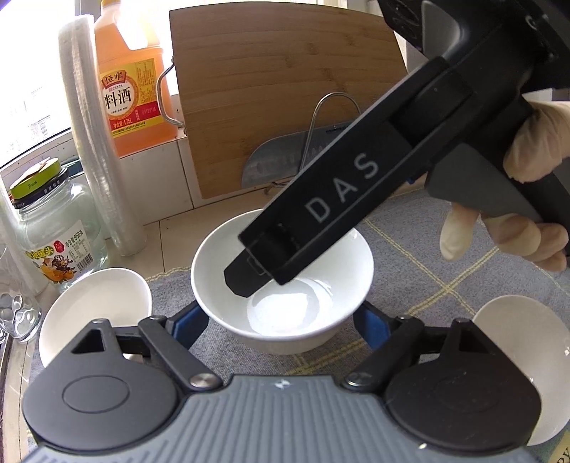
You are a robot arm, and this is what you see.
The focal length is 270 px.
[request] Tell me how far it is between the grey checked mat at (445, 285) and the plain white bowl at (285, 310). Answer in a sentence.
[reply] That's roughly 16.3 centimetres.
[request] Need depth of point (426, 232) from the camera. Tell me briefly.
[reply] Looks like 28.6 centimetres.
[request] Which has the larger depth value, point (223, 166) or the grey checked mat at (445, 285)? Answer in a sentence.
[reply] My answer is point (223, 166).
[request] Of the two, the plain white bowl at (285, 310) and point (231, 173), which one is farther back? Tell me briefly.
[reply] Looks like point (231, 173).
[request] Does point (165, 400) sit beyond the 11 centimetres mark from the camera? Yes or no?
[reply] No
[request] How far from the camera would you say point (386, 67) is? Tell me briefly.
[reply] About 32.6 centimetres.
[request] In this picture, how far from the camera is point (248, 349)? Tell me briefly.
[reply] Somewhere near 18.8 centimetres.
